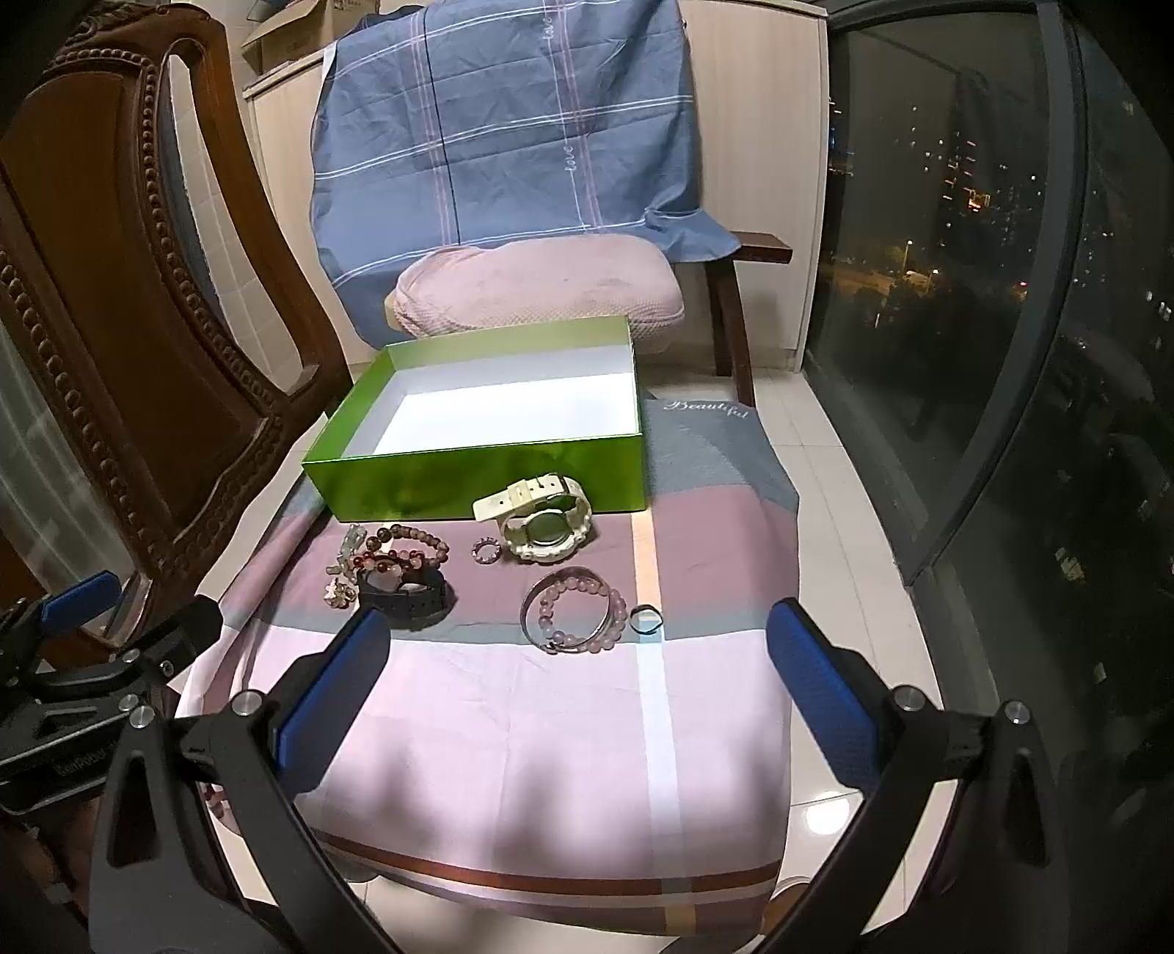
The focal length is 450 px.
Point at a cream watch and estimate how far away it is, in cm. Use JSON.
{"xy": [544, 514], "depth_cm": 29.7}
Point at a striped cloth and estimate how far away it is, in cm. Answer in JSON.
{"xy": [617, 789], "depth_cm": 19.6}
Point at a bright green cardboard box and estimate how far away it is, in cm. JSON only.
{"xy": [450, 419], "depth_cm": 46.0}
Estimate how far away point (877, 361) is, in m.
0.855
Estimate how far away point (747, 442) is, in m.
0.390
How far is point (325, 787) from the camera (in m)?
0.196
